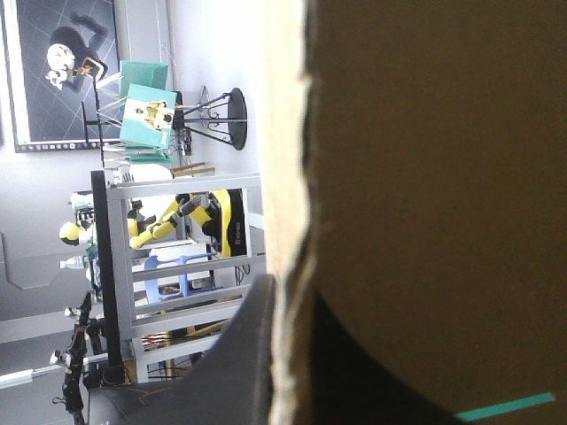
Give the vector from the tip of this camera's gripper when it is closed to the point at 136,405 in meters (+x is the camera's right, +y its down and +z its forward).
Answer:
(-0.477, 0.684, 1.354)

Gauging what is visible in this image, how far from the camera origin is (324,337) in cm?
8.3

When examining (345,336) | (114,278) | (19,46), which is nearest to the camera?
(345,336)

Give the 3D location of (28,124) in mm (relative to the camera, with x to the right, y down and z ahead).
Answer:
(-2488, -660, 4390)

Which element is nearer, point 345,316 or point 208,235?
point 345,316

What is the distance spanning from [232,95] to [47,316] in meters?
2.96

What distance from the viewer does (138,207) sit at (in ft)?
10.72

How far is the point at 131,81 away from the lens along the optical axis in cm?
302.1

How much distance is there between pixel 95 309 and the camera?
7.306 feet

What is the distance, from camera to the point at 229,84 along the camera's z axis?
326.4cm

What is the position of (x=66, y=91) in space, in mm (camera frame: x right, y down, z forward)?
(-2144, -1001, 4453)

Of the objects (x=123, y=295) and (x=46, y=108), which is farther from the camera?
(x=46, y=108)

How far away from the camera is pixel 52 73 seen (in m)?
4.42

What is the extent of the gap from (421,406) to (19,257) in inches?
195.83

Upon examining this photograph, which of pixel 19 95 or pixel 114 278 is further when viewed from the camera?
pixel 19 95

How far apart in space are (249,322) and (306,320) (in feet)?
0.04

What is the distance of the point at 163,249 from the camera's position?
3447 mm

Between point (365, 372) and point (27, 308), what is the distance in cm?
505.2

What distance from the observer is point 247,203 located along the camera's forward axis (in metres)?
3.30

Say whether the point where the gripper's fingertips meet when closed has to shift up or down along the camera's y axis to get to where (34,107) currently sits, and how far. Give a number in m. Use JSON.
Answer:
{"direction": "up", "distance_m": 0.859}

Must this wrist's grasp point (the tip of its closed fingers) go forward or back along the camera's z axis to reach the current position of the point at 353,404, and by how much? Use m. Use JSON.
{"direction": "back", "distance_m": 0.058}

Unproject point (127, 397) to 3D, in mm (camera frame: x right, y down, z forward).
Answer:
(-527, 718, 1529)

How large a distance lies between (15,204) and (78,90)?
4.166ft

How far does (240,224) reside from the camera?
10.974 ft

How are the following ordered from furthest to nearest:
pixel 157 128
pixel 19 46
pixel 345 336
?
pixel 19 46 → pixel 157 128 → pixel 345 336

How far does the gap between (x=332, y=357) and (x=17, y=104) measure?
504.5 cm

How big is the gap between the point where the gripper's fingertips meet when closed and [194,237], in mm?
3539
